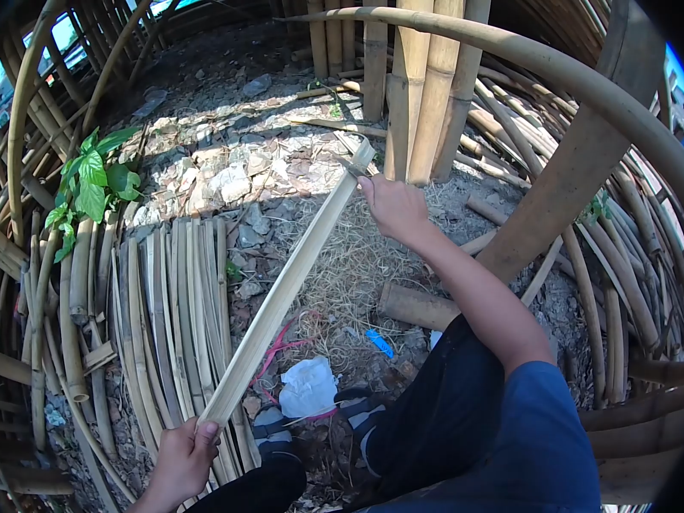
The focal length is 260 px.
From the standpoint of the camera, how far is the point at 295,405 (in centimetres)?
56.7

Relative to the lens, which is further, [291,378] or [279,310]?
[291,378]

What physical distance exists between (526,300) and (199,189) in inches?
46.80

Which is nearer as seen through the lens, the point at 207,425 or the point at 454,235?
the point at 207,425

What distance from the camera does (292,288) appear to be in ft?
1.088

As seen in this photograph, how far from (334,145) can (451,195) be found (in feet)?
1.696

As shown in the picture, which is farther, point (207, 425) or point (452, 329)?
point (452, 329)

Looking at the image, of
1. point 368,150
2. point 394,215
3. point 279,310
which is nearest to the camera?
point 279,310

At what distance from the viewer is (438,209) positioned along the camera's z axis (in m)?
0.844

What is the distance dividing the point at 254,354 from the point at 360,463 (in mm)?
494

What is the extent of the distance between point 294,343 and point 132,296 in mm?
520

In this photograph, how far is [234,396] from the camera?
0.861ft

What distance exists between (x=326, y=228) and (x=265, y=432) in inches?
19.62

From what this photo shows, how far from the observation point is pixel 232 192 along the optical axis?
87.3 cm

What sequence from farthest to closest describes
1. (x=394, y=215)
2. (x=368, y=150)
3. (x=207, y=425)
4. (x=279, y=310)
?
(x=368, y=150) > (x=394, y=215) > (x=279, y=310) > (x=207, y=425)

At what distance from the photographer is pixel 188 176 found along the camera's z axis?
94.1 cm

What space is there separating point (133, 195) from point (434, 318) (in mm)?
1131

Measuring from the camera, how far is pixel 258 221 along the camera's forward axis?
0.835 meters

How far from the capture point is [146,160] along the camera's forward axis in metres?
1.005

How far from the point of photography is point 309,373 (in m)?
0.614

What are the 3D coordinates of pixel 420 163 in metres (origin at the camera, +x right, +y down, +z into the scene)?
(0.264, -0.311, 0.814)

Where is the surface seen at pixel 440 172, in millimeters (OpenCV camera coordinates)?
(366, -309, 895)

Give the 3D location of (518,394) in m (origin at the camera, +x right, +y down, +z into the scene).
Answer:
(0.187, 0.140, 0.201)
